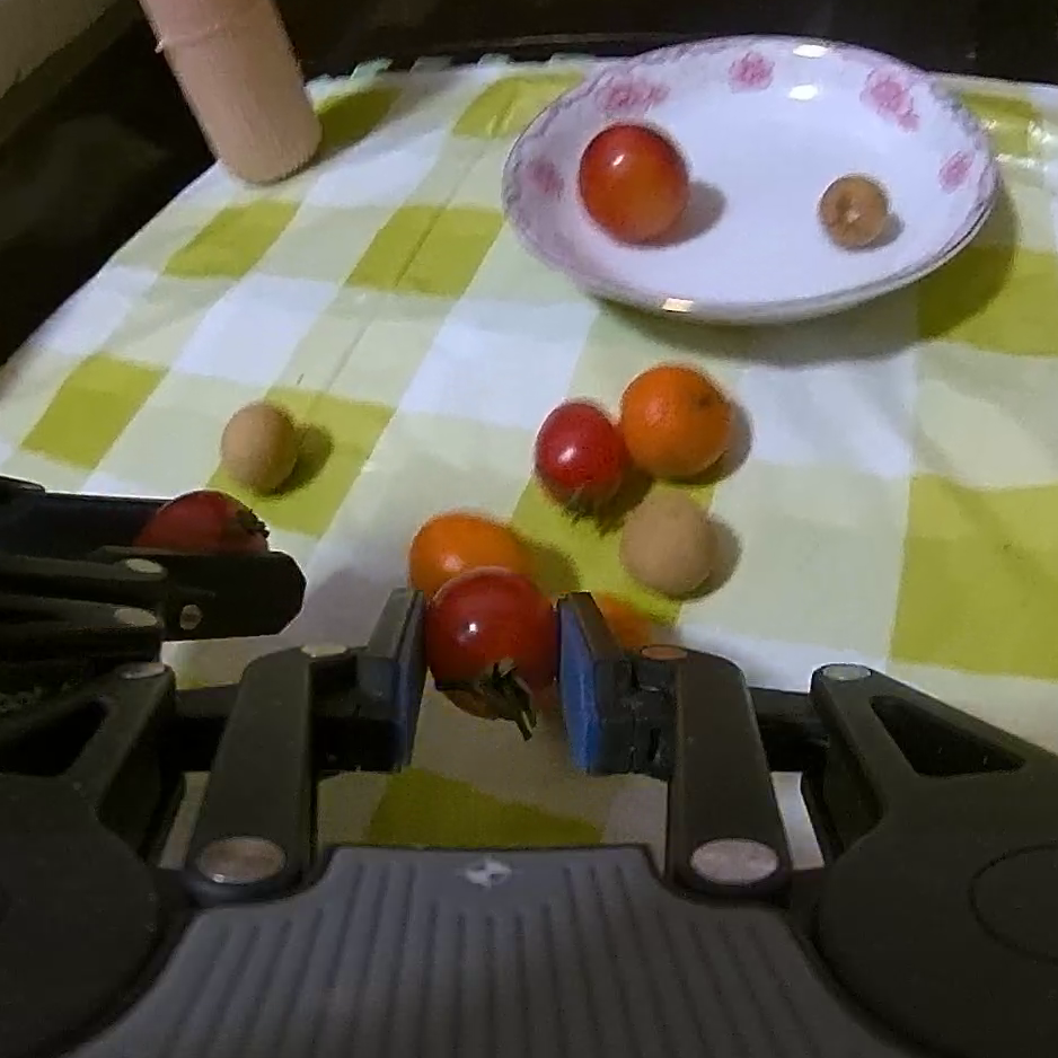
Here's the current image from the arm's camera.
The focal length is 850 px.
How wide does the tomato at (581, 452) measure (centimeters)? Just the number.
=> 2.9
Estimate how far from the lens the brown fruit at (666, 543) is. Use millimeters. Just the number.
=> 208
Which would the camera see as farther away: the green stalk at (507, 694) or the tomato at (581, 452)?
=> tomato
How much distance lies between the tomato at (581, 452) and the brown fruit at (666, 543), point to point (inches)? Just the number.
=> 1.5
